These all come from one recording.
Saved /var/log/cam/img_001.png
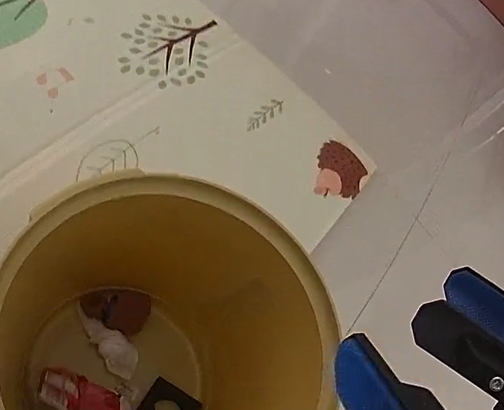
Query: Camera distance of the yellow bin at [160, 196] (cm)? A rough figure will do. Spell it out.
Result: Thirty-seven centimetres
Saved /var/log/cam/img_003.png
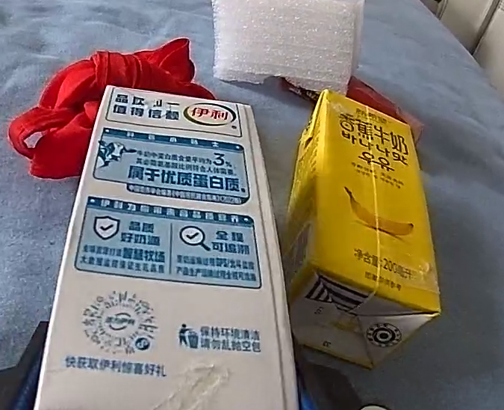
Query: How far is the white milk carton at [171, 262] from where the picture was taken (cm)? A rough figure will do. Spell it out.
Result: Ten centimetres
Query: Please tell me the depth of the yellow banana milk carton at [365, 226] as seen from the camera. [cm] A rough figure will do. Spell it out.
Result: Fifteen centimetres
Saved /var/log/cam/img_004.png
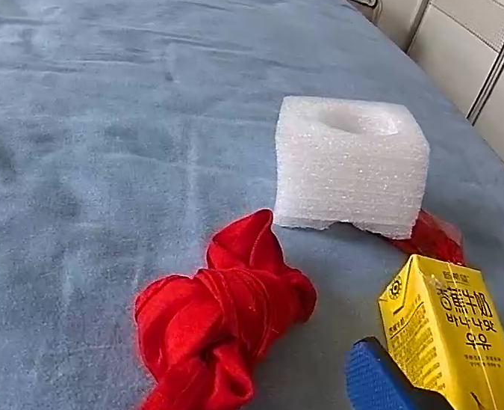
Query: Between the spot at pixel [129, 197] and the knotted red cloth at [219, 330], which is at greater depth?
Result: The spot at pixel [129, 197]
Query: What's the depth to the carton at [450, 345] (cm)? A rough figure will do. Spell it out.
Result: Eighteen centimetres
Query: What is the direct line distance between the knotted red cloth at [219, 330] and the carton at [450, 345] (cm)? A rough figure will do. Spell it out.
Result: Ten centimetres
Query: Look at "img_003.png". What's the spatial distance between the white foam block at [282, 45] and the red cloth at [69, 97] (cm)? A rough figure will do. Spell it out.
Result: Thirteen centimetres
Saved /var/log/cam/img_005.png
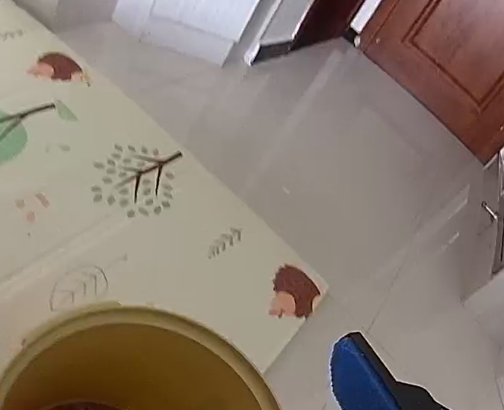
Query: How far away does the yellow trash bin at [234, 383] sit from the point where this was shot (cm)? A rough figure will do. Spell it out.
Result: Forty-four centimetres
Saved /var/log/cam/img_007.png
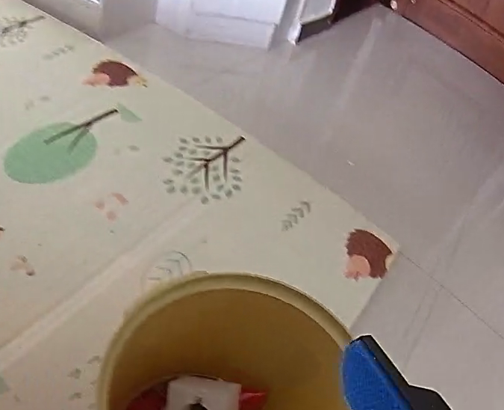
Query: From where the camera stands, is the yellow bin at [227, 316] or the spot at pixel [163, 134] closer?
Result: The yellow bin at [227, 316]
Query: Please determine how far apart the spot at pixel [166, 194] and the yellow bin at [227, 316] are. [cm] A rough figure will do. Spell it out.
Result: Forty-three centimetres
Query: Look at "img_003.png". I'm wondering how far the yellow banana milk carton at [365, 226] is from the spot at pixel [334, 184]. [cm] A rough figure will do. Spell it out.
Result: Two centimetres
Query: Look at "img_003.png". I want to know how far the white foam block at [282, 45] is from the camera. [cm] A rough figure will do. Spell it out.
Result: Twenty-five centimetres
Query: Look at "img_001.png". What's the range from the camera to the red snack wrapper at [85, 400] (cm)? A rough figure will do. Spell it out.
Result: Forty-seven centimetres
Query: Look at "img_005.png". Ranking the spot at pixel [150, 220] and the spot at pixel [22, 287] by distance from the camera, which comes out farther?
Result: The spot at pixel [150, 220]
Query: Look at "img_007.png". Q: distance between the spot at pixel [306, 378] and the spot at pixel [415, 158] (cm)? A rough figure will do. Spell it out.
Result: Ninety-three centimetres
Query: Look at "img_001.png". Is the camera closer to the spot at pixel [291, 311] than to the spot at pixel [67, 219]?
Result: No
